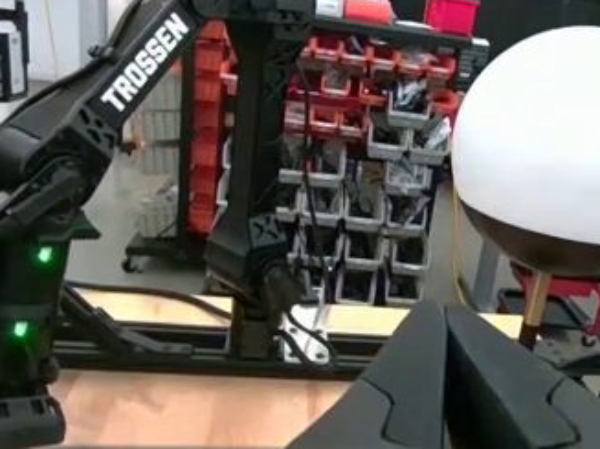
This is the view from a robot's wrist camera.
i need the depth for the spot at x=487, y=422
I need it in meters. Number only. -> 0.07
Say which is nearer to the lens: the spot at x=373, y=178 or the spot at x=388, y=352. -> spot at x=388, y=352
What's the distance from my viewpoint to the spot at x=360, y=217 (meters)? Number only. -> 2.31
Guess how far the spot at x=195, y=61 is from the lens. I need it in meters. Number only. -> 2.54
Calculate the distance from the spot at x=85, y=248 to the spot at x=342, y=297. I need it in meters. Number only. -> 1.30
